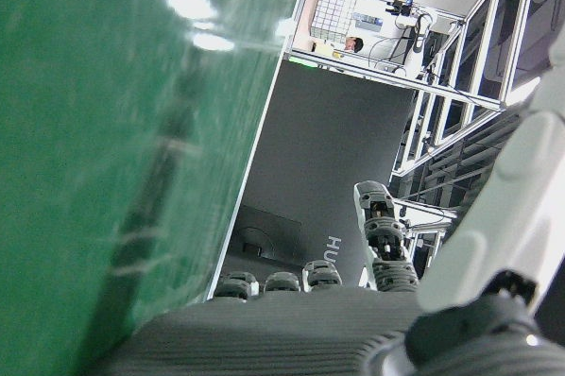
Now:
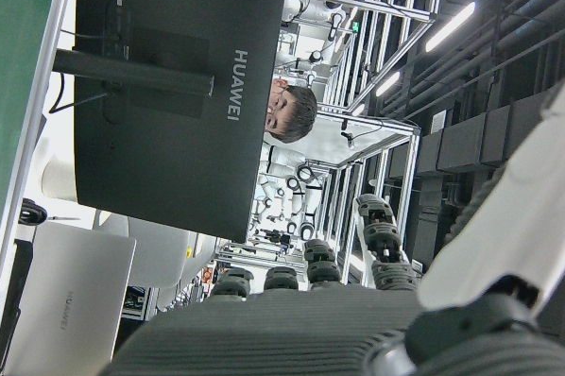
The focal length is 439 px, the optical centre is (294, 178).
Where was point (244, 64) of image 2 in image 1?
[336, 251]
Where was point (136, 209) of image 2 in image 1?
hidden
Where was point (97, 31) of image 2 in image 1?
hidden
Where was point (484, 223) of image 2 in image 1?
on the gripper
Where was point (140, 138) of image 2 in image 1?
hidden
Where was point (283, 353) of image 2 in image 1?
on the gripper
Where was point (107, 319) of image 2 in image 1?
out of view
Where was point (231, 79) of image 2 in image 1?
hidden
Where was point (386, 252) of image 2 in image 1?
on the gripper
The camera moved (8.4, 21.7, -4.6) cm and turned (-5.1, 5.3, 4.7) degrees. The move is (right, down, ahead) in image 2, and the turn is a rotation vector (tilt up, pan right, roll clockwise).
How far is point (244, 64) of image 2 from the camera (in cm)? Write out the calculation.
In image 1: (336, 251)
Lens distortion: small
Corrected for the turn = (336, 251) rotated by (5.1, -5.3, -4.7) degrees = (299, 209)
Parallax in y = 209 - 64 = 145 px
Pixels from centre = 209 - 178 = 31 px
Depth = (focal length · move down - pixels from centre · move ahead) / parallax = (439 · 21.7 - 31 · (-4.6)) / 145 = (9526.3 - (-142.6)) / 145 = 9668.9 / 145 = 66.7 cm
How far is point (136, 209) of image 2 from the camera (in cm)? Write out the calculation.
In image 1: hidden, so can't triangulate
Depth by eye ≈ 77.8 cm
